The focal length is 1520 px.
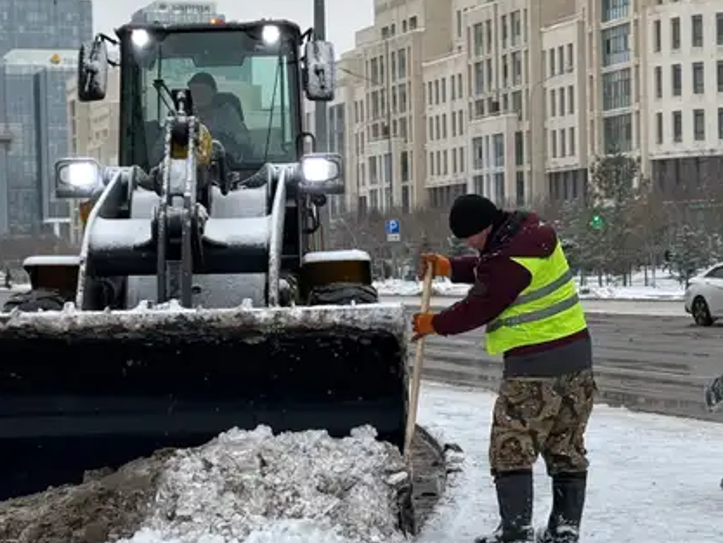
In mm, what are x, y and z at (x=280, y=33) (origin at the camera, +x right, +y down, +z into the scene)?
(-591, -1724, 11008)

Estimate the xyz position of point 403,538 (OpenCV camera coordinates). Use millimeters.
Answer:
(204, 1311, 7486)

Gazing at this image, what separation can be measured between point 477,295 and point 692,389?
9.96 metres

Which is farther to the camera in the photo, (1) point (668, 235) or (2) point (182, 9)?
(1) point (668, 235)

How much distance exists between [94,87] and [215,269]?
1.97 metres

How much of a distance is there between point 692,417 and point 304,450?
751 centimetres

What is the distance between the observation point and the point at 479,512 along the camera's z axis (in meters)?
8.59

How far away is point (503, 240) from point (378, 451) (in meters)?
1.22

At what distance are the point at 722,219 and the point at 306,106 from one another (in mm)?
47361

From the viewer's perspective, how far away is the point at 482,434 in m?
12.7

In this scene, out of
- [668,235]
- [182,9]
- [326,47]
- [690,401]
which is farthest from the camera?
[668,235]

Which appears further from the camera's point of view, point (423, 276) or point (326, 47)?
point (326, 47)

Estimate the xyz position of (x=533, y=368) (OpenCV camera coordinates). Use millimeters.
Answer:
(843, 477, 7514)

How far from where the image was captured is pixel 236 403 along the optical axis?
7742 millimetres

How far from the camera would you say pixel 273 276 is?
903cm

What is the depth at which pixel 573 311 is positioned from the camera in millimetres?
7682

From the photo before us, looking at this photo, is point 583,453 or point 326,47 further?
point 326,47

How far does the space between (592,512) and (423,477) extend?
1.62 meters

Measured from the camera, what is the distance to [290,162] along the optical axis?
10977 mm

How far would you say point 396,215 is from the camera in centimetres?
7812

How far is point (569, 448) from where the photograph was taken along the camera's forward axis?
24.9ft

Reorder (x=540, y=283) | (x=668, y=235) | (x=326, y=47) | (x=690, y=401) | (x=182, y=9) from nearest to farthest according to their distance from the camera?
(x=540, y=283) → (x=326, y=47) → (x=690, y=401) → (x=182, y=9) → (x=668, y=235)

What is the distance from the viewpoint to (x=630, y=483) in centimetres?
975
